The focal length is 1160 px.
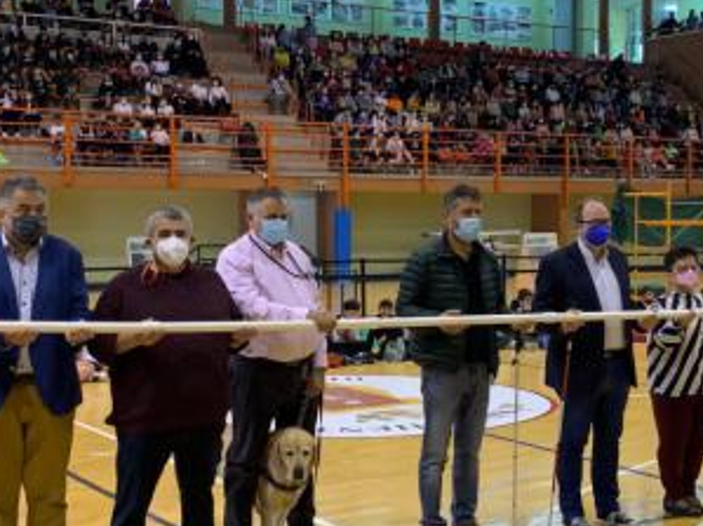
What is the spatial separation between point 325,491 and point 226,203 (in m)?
20.8

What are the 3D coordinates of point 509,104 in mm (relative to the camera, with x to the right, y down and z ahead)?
(3997, -4010, 29138)

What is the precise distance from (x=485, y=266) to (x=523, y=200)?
85.3 feet

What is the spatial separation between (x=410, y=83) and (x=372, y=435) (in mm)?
20416

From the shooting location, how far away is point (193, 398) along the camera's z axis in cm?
504

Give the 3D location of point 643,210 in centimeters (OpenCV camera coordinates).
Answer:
(618, -112, 2421)

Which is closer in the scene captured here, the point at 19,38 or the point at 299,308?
the point at 299,308

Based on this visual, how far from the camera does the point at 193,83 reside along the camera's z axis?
25.2m

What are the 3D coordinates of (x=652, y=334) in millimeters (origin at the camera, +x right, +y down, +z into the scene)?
(1720, 410, 6506)

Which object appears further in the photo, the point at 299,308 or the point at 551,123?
the point at 551,123

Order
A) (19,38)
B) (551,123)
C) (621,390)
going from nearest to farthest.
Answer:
(621,390), (19,38), (551,123)

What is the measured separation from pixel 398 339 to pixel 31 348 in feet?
31.2

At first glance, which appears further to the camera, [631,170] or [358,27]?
[358,27]

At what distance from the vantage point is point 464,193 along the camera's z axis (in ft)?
18.8

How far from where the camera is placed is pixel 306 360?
5.62 meters

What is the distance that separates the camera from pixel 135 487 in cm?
500

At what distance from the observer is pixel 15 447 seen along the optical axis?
4971 millimetres

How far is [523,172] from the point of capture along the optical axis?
25566 mm

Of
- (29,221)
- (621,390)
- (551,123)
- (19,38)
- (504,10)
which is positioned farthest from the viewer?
(504,10)

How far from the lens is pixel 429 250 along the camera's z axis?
5.88 metres

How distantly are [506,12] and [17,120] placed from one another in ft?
63.9

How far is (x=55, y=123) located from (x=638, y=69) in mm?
19575

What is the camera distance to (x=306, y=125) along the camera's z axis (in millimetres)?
24640
